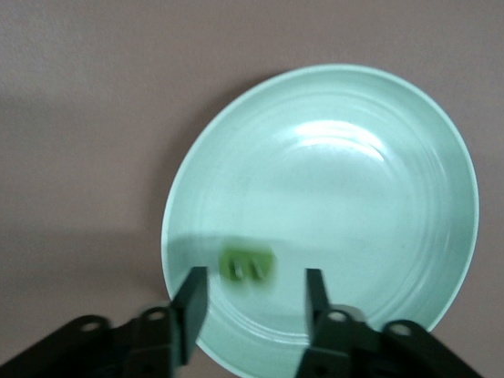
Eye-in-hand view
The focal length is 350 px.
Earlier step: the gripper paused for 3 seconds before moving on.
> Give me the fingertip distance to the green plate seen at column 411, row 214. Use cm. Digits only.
12.7
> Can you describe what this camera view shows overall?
A round, pale mint-green plate rests on a plain brownish-grey surface, with light reflecting off it. A small, blurry bright green object is on the plate, between the tips of two black gripper fingers that reach in from the bottom of the view.
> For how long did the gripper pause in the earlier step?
The gripper paused for 3 seconds.
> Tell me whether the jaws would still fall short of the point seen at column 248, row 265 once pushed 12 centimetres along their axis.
no
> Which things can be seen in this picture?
Plate, small green object, black gripper fingers, plain surface
